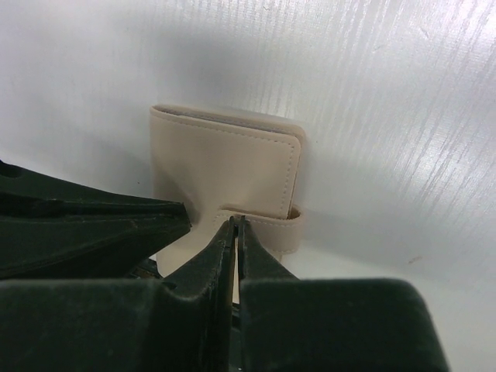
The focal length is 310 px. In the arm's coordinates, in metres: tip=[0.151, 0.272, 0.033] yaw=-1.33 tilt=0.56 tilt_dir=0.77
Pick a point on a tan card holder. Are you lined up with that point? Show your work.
Tan card holder: pixel (228, 164)
Going straight down, the gripper lands at: (243, 219)
Offset right in the picture ≈ -0.006 m
Offset up in the picture ≈ 0.030 m
Picture right, in the arm's axes = (cos(yaw), sin(yaw)) = (cos(-1.33), sin(-1.33)) = (0.238, -0.971)
Picture up, in the arm's axes = (-sin(yaw), cos(yaw)) = (0.971, 0.238)
Move = offset right × picture right + offset up × picture up = -0.006 × (0.238, -0.971) + 0.030 × (0.971, 0.238) = (0.028, 0.013) m
Target = tip + move = (0.151, 0.272) + (0.028, 0.013) = (0.179, 0.285) m
Length of the move = √(0.028² + 0.013²) = 0.031 m
Lined up (within 0.02 m)? 0.031 ≥ 0.02, so no
